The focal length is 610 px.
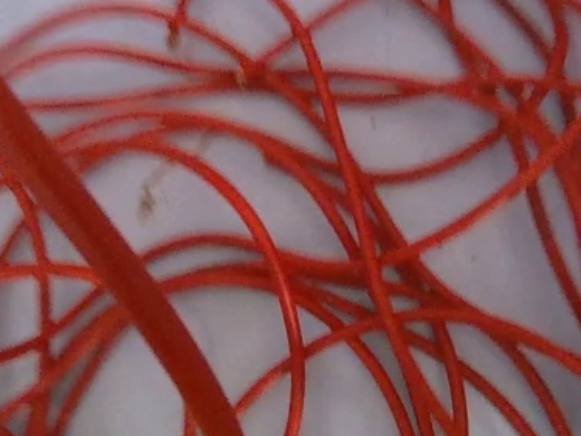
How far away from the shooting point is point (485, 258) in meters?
0.143

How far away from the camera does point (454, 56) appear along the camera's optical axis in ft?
0.514

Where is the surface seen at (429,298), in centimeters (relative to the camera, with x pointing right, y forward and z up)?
(3.2, 13.9, -1.9)

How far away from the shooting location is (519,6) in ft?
0.507

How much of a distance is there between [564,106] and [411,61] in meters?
0.039

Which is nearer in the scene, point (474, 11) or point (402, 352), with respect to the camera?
point (402, 352)

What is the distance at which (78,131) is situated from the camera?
5.95 inches

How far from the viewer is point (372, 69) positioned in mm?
157

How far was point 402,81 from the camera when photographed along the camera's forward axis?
0.150 m

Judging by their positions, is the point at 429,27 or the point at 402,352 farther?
the point at 429,27

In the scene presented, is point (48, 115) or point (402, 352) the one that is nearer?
point (402, 352)

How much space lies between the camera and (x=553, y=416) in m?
0.132

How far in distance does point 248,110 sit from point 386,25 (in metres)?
0.042

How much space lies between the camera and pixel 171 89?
0.505ft

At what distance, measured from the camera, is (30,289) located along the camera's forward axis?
0.149 meters

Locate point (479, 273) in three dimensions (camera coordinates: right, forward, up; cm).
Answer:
(4.4, 14.3, -1.3)

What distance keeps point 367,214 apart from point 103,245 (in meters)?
0.109

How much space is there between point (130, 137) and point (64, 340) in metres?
0.052

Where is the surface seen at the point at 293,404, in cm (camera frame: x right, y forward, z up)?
(0.1, 13.4, -4.2)

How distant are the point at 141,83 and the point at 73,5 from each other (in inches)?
1.27

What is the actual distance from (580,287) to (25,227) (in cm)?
13.4
